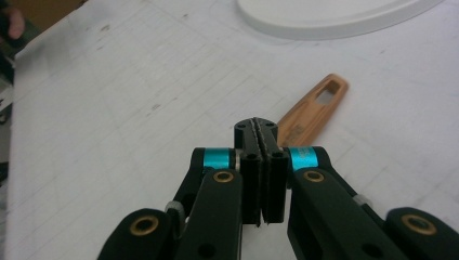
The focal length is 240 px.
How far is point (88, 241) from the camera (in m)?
0.164
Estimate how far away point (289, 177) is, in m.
0.075
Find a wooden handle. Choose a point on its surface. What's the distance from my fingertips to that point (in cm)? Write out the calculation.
Where the fingertips would meet: pixel (248, 143), depth ≈ 11.2 cm
Wooden handle: pixel (301, 122), depth ≈ 15.5 cm
Ahead = object depth - fingertip depth = 15.5 - 11.2 = 4.3 cm
Right of the fingertips ≈ 3.9 cm
Down from the fingertips ≈ -1.1 cm
Total distance = sqrt(ahead^2 + right^2 + down^2) = sqrt(4.3^2 + 3.9^2 + (-1.1)^2) = 5.9 cm
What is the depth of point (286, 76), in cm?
18.3
